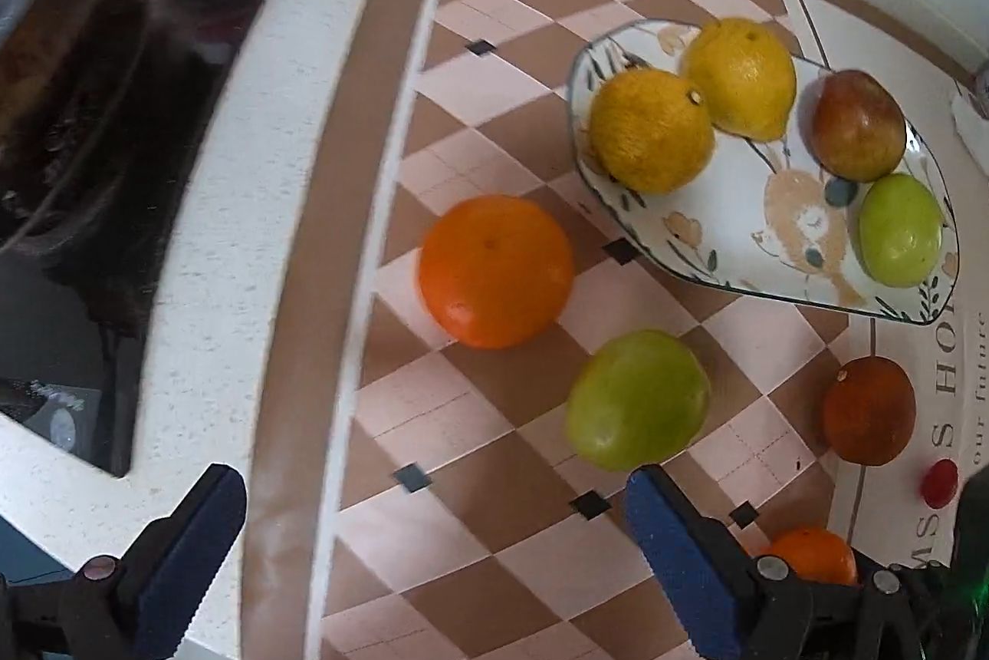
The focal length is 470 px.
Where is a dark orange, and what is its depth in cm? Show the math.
Position in the image: (495, 272)
Opposite edges: (435, 319), (556, 222)
Size in pixels = sqrt((556 - 435)**2 + (319 - 222)**2) = 155 px
True size ~ 6.0 cm
Depth = focal length * true size / size in pixels = 470 * 6.0 / 155 = 18.2 cm
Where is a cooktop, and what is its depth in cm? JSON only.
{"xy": [39, 324], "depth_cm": 25.7}
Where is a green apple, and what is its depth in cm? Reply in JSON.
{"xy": [640, 400], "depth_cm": 15.3}
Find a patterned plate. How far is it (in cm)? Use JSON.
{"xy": [763, 223], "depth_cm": 19.0}
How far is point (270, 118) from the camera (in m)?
0.250
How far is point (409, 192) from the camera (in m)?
0.228
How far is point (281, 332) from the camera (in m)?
0.227
